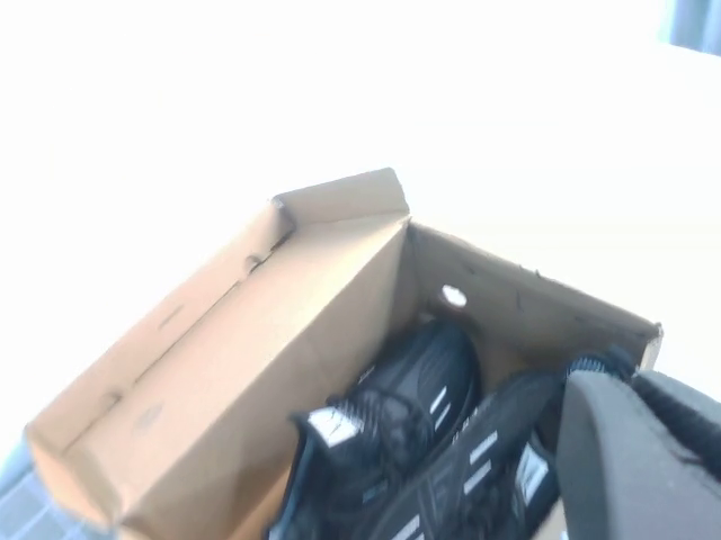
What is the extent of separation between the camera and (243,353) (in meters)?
0.531

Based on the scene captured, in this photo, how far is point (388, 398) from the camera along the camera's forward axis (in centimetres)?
52.2

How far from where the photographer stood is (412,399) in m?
0.520

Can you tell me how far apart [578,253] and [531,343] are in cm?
13.8

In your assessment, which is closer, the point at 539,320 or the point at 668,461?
the point at 668,461

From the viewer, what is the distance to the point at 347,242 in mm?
588

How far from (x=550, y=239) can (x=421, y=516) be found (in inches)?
13.22

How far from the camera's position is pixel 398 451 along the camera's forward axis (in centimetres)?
48.9

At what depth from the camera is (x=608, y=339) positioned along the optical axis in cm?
48.3

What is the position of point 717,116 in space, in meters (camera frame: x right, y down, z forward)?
(0.382, -0.179, 0.731)

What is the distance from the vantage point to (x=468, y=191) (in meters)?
0.735

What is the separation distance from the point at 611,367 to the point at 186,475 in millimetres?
295

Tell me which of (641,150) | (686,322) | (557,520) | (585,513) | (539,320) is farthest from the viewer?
(641,150)

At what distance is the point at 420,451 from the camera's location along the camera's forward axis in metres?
0.498

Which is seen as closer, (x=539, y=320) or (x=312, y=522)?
(x=312, y=522)

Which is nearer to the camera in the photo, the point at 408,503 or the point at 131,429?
the point at 408,503

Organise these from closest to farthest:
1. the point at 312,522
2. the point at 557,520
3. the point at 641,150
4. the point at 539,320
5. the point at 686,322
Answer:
the point at 557,520
the point at 312,522
the point at 539,320
the point at 686,322
the point at 641,150

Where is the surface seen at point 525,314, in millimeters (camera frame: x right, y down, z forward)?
(132, 23, 535)

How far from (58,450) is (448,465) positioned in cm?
31.5

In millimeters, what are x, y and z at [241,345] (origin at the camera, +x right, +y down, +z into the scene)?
(-92, 49, 546)

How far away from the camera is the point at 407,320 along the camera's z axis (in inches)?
24.51

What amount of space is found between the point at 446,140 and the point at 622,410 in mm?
726

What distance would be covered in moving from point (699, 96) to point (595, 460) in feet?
2.596
